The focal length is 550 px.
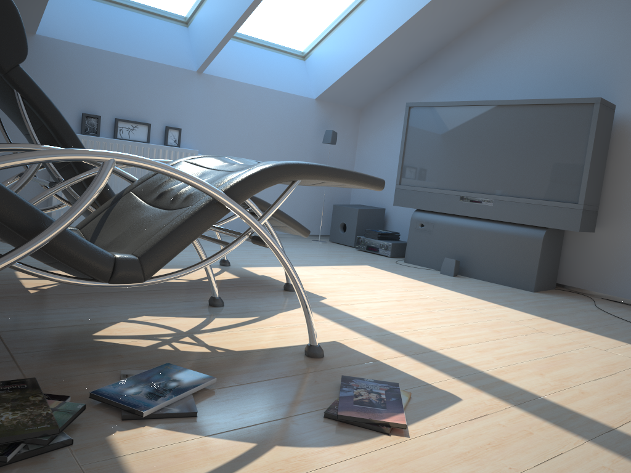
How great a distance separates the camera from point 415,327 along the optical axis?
2654mm

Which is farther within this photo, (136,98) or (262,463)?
(136,98)

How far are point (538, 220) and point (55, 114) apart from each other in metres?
3.34

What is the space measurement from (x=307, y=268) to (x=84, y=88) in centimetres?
232

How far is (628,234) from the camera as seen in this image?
404 cm

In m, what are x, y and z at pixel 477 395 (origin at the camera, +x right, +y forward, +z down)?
(0.54, 1.84, 0.53)

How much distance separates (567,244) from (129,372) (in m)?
3.78

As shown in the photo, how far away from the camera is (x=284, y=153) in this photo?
18.7 ft

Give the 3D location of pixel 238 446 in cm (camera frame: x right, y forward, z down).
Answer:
(-18, 131, 51)

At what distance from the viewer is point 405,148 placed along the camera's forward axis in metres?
5.02

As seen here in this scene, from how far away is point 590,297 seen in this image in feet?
13.5

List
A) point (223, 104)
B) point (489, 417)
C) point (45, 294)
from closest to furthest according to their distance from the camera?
point (489, 417), point (45, 294), point (223, 104)

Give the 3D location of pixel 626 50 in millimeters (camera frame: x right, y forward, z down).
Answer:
(2321, 4072, -1384)

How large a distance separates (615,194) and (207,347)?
3460mm

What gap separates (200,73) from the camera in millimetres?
4980

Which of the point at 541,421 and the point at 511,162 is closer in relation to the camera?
the point at 541,421

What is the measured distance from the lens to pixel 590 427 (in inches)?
65.9

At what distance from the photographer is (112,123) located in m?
4.56

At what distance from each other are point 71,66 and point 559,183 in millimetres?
3849

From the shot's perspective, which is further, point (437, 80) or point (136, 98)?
point (437, 80)

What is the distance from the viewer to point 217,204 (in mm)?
1740

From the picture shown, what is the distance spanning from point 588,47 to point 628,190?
1.18m

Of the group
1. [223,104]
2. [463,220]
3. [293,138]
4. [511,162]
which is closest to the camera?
[511,162]
